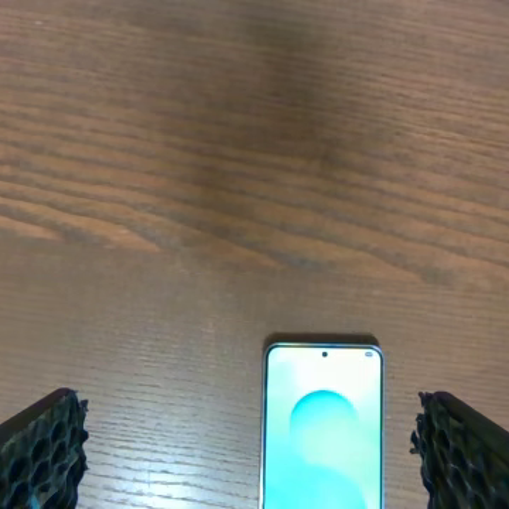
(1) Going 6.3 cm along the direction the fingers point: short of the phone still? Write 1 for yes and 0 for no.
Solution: 1
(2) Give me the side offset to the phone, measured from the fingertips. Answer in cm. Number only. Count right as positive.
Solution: 4.2
